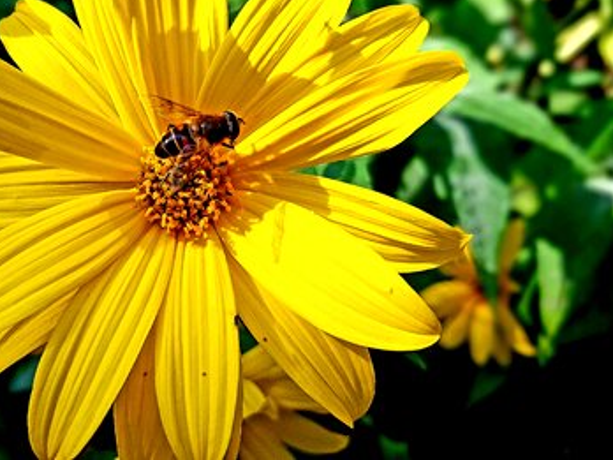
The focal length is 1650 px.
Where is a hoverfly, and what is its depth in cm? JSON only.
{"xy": [191, 134], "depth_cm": 25.2}
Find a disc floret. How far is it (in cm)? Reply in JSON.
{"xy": [185, 191], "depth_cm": 25.6}
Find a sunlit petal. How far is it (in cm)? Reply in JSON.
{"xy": [27, 268], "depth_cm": 23.8}
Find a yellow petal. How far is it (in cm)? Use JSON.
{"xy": [11, 110], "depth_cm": 23.9}
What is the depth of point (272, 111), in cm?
25.1
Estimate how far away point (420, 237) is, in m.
0.24
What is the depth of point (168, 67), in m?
0.25
